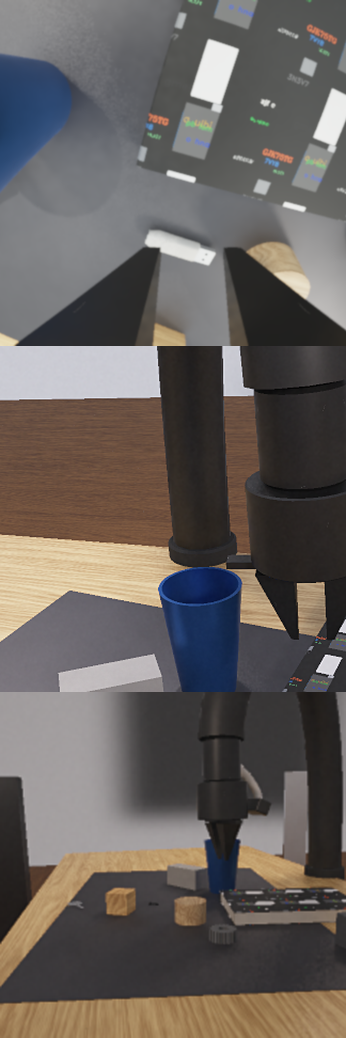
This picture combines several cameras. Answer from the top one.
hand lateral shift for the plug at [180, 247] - left 0.8cm
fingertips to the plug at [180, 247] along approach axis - 7.3cm
